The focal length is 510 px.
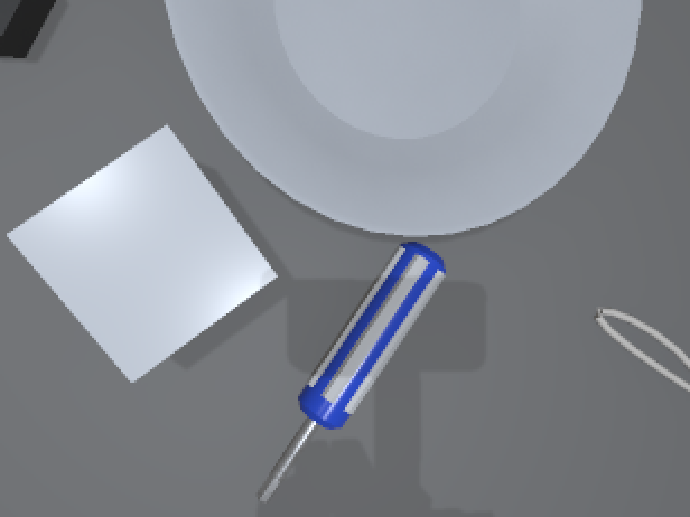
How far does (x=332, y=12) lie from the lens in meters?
0.20

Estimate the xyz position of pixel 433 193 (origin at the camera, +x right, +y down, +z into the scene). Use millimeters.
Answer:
(33, -24, 197)

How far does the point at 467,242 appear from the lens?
0.22 m

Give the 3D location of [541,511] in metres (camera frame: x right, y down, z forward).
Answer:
(0.091, 0.120, 0.236)

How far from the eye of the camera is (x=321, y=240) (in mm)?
203

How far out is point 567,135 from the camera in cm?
20.6

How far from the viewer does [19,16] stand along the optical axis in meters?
0.16

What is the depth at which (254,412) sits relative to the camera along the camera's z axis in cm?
19.8

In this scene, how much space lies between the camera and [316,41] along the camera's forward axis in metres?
0.20

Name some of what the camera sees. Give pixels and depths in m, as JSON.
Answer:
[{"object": "block", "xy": [144, 254], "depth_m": 0.137}, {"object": "screwdriver", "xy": [361, 348], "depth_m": 0.186}, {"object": "plate", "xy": [404, 30], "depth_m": 0.204}]

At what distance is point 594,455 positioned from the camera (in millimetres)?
242

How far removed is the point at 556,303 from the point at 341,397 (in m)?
0.11
